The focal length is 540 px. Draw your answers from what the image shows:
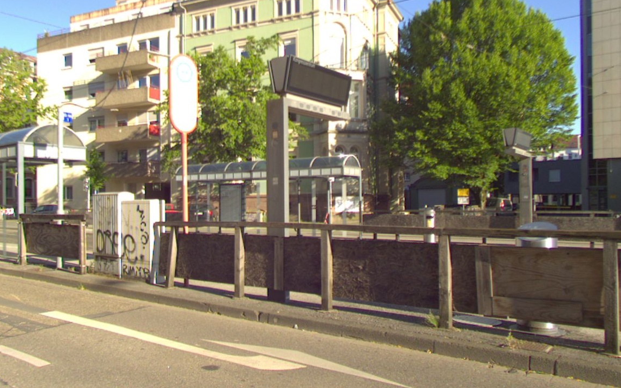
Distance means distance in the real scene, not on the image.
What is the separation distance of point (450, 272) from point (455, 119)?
3192 cm

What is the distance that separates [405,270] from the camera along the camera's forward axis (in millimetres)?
6010

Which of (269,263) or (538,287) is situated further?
(269,263)

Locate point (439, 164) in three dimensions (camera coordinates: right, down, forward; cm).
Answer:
(730, -166, 3238)

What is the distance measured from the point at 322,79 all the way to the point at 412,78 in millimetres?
26915

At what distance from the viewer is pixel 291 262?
6.90 metres

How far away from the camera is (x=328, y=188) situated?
67.6 ft

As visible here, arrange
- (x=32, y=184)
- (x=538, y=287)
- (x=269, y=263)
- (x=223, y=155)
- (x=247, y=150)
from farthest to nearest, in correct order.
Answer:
(x=32, y=184)
(x=247, y=150)
(x=223, y=155)
(x=269, y=263)
(x=538, y=287)

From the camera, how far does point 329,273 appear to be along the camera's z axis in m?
6.47

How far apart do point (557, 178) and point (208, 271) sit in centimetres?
6816

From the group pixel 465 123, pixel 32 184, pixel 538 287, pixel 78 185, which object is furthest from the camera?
pixel 32 184

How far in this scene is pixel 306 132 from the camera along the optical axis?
36.2 meters

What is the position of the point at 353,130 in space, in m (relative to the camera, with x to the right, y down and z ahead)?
(2.69, -4.01, 35.49)

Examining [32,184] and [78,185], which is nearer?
[78,185]

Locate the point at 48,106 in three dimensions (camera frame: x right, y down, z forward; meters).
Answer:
(-22.70, -7.37, 44.52)

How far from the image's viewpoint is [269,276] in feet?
23.2

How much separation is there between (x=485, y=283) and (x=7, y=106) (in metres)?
43.9

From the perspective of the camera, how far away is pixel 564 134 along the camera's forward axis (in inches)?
1391

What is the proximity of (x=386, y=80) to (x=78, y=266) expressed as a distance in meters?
34.0

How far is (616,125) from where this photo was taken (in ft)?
117

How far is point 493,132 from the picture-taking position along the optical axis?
31.2 meters

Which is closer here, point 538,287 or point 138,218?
point 538,287

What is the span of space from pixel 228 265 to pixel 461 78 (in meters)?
25.1
